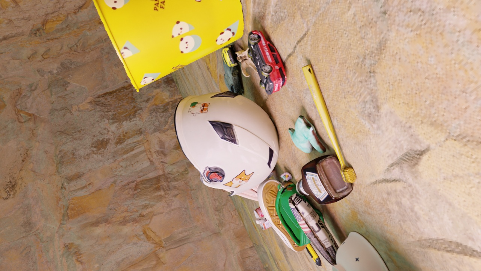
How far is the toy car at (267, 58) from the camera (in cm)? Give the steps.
Edge pixels: (255, 30), (277, 91)
Real size parallel to the image plane ≈ 11.5 cm
Apparent size = √((277 - 255)² + (91 - 30)²) = 65 px
Focal length ≈ 340 px
Depth = focal length × real size / apparent size = 340 × 11.5 / 65 = 60.2 cm
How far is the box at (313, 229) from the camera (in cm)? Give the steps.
Edge pixels: (289, 198), (336, 264)
Real size parallel to the image plane ≈ 16.2 cm
Apparent size = √((336 - 289)² + (264 - 198)²) = 81 px
Depth = focal length × real size / apparent size = 340 × 16.2 / 81 = 68.0 cm
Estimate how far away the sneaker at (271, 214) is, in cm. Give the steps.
Edge pixels: (267, 180), (295, 251)
Real size parallel to the image plane ≈ 20.7 cm
Apparent size = √((295 - 267)² + (251 - 180)²) = 76 px
Depth = focal length × real size / apparent size = 340 × 20.7 / 76 = 92.6 cm
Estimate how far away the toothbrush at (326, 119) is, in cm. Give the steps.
Edge pixels: (305, 66), (352, 183)
Real size parallel to the image plane ≈ 18.8 cm
Apparent size = √((352 - 305)² + (183 - 66)²) = 126 px
Depth = focal length × real size / apparent size = 340 × 18.8 / 126 = 50.7 cm
